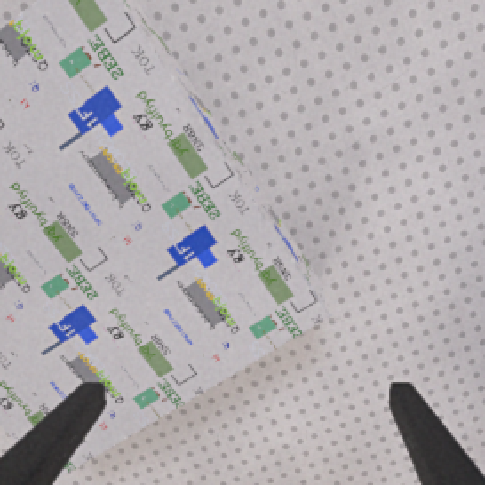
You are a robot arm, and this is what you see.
**Question:** Along the approach direction, how far must the gripper still advance to reach the box located at (71,222)?
**Answer:** 5.2 cm

**Question:** How do I reposition the tool tip sideways and up or down so it's aimed at the box located at (71,222)?
**Answer:** left by 6.9 cm and up by 3.8 cm

